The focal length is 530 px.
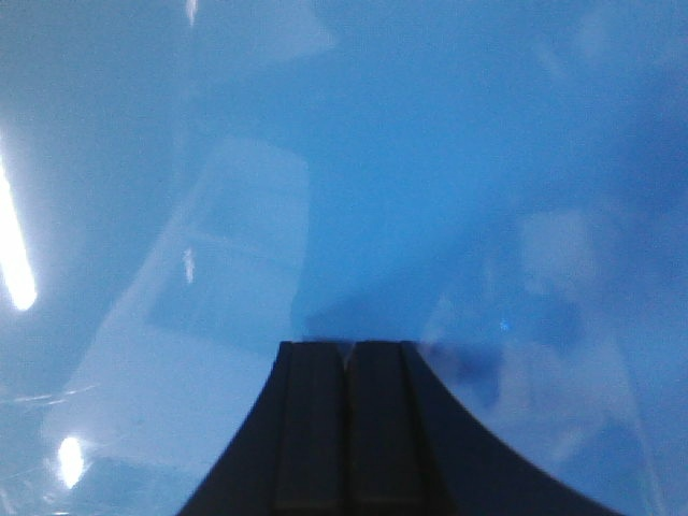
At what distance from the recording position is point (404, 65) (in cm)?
9.4

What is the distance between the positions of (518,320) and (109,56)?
0.095m

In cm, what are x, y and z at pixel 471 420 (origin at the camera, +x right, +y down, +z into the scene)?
(1.9, 2.8, 8.2)

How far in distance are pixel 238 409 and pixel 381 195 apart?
63 millimetres

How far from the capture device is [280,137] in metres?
0.098

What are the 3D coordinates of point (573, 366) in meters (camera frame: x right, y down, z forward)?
(0.051, 0.028, 0.120)

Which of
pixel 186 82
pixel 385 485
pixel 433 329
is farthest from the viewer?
pixel 433 329

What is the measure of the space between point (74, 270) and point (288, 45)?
0.063 m

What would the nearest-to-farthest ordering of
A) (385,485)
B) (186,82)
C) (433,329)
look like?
(385,485)
(186,82)
(433,329)

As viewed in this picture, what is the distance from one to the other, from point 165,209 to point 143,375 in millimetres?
42

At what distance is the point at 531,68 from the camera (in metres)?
0.093

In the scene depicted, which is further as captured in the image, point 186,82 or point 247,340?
point 247,340

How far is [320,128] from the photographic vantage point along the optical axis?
9.8cm

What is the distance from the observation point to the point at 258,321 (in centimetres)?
11.5

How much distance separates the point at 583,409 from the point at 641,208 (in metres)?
0.050

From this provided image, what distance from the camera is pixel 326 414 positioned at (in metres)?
0.086

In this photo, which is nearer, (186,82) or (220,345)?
(186,82)

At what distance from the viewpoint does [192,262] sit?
0.358ft

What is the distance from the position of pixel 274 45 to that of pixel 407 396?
65 millimetres

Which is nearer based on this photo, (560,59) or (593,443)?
(560,59)

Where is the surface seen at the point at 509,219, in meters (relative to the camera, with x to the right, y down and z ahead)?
(0.032, -0.004, 0.105)

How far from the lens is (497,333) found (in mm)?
117

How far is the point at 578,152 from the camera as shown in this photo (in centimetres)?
9.9
